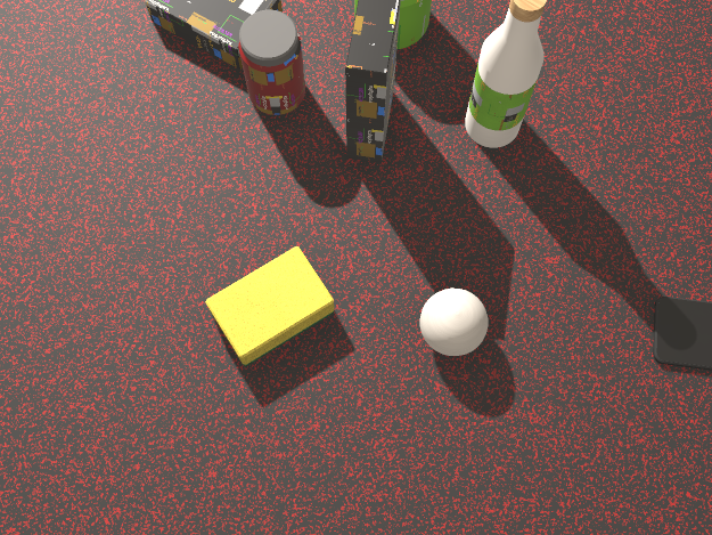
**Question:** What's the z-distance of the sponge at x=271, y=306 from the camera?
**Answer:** ~924 mm

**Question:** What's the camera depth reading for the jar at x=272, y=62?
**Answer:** ~934 mm

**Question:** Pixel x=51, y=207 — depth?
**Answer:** ~1000 mm

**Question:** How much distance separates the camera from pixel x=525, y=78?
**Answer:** ~892 mm

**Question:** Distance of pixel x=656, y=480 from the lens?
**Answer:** ~907 mm

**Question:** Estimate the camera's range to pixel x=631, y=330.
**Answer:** ~957 mm

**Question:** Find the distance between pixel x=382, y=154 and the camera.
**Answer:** ~1003 mm

